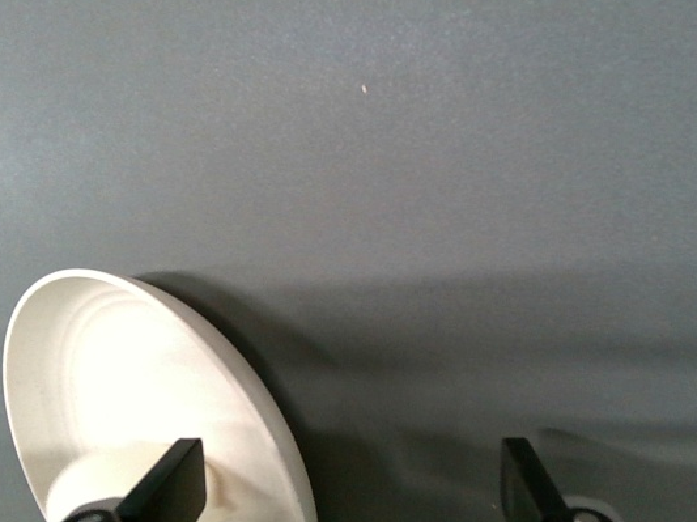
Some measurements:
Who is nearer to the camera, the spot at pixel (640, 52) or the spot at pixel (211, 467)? The spot at pixel (640, 52).
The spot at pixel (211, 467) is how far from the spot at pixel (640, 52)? 21.9 centimeters.
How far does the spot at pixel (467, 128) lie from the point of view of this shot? 14.3 centimeters.
